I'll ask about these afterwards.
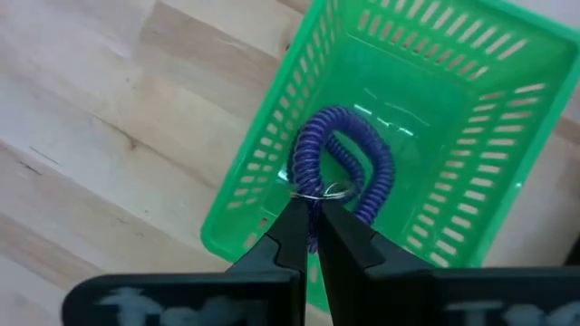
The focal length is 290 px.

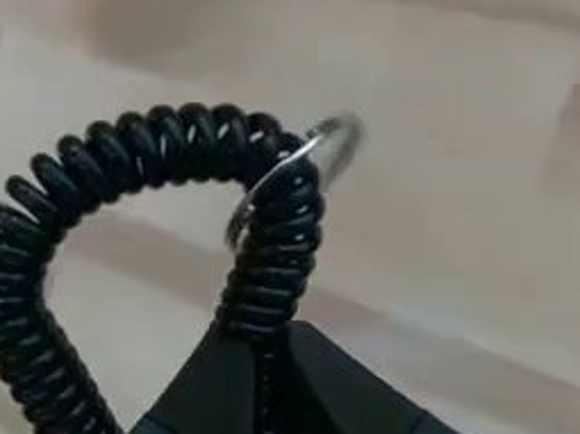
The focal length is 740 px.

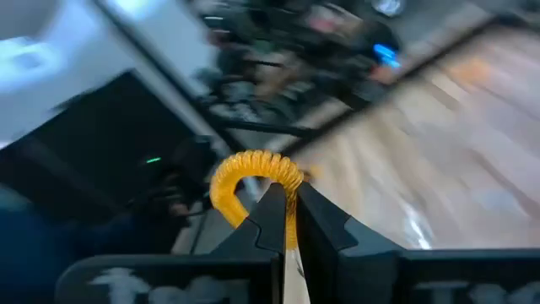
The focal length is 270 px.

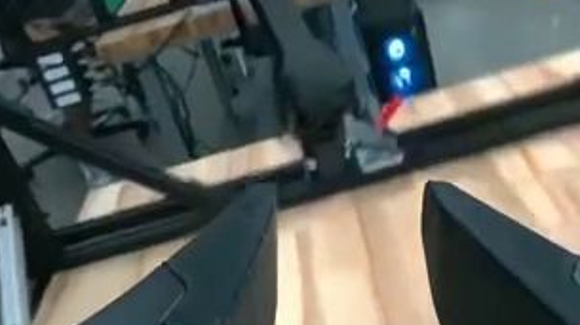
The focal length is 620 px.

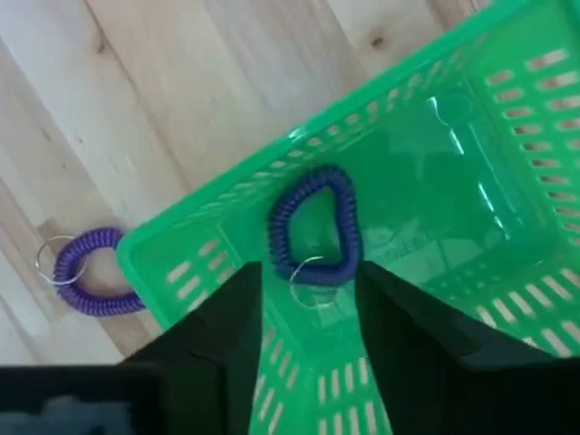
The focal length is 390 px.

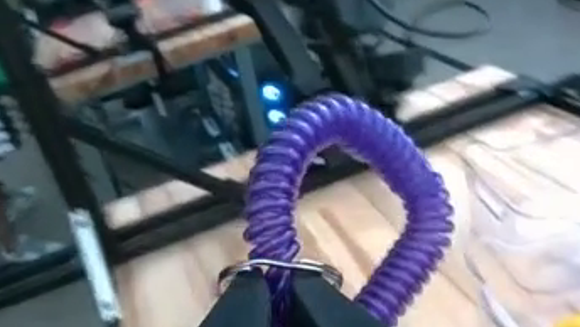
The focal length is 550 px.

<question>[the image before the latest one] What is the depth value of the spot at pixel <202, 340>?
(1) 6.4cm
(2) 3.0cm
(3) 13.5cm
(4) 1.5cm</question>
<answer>1</answer>
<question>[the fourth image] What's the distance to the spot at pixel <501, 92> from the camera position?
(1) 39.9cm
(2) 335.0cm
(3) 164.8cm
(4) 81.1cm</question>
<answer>4</answer>
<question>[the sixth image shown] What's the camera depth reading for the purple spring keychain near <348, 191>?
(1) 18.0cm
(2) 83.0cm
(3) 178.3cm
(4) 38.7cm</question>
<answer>2</answer>
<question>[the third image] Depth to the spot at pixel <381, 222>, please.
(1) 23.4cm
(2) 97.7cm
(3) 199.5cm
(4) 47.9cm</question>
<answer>4</answer>
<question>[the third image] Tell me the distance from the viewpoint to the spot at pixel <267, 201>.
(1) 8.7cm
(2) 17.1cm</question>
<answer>1</answer>
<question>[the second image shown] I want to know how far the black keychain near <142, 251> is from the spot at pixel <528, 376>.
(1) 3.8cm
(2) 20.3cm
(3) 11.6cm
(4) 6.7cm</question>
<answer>3</answer>
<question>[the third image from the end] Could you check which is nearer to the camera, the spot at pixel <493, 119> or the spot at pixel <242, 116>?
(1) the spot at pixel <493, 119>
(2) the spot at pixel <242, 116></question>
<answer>1</answer>
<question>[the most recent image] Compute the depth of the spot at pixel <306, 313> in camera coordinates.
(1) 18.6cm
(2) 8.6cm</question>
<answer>2</answer>
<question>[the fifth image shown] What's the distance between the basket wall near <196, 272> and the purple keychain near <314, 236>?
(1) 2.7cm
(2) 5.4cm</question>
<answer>2</answer>
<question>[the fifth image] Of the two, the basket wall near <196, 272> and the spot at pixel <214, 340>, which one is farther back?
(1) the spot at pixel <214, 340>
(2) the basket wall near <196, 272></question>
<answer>2</answer>
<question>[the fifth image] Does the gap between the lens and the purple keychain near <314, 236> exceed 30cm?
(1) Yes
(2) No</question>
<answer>2</answer>
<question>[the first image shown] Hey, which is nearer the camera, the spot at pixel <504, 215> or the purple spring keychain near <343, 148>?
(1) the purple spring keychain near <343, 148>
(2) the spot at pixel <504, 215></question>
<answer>2</answer>
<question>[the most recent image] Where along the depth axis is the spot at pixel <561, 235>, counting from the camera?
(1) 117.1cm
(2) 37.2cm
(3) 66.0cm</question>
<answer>3</answer>
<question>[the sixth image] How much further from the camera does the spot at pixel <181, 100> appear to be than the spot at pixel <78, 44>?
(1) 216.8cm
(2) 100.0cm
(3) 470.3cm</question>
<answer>2</answer>
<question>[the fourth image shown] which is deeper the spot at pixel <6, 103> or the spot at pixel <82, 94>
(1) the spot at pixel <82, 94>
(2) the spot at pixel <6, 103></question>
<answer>1</answer>
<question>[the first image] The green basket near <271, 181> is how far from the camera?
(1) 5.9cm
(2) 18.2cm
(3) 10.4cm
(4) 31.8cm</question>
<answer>2</answer>
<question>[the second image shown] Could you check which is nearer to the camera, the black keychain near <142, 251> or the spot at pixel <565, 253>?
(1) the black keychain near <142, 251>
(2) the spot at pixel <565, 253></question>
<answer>2</answer>
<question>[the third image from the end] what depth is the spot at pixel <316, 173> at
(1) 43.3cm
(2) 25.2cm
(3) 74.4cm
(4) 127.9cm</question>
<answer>3</answer>
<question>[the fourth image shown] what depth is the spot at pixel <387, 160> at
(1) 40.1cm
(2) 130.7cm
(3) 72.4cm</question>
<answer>3</answer>
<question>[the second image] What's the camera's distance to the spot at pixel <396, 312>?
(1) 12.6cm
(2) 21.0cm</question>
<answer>2</answer>
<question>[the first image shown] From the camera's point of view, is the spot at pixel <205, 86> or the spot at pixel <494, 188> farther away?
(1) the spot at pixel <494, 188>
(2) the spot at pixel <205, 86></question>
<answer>2</answer>
